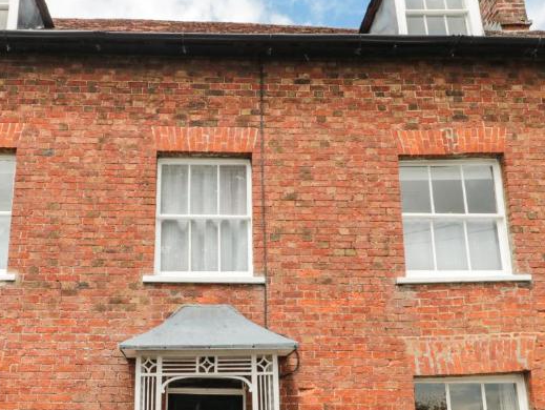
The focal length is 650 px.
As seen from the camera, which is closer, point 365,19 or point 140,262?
point 140,262

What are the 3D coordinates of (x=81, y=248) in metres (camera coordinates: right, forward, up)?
(-2.33, 7.84, -0.53)

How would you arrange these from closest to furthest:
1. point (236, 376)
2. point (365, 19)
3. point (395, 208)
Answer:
point (236, 376) → point (395, 208) → point (365, 19)

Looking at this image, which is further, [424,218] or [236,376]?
[424,218]

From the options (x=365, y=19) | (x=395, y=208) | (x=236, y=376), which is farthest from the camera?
(x=365, y=19)

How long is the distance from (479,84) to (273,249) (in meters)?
3.59

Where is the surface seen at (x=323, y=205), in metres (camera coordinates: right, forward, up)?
(0.64, 8.25, -0.01)

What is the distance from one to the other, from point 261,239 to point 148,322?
1.70 meters

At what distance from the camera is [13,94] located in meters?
8.33

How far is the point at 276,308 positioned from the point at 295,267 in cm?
56

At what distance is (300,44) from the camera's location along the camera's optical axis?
861 centimetres

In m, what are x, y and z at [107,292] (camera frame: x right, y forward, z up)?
(-1.98, 7.71, -1.05)

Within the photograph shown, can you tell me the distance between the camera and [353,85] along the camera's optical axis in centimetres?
875

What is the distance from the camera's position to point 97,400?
24.2 ft

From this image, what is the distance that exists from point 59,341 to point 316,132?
4.09 meters

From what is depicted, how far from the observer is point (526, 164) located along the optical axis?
8598 millimetres

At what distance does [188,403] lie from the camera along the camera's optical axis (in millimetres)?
7671

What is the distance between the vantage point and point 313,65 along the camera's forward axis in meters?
8.78

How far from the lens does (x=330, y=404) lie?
7552 millimetres

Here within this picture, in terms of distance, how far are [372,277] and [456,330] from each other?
3.83 feet

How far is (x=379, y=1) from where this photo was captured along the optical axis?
10050 millimetres

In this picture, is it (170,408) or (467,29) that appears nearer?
(170,408)

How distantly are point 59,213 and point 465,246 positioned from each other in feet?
16.8
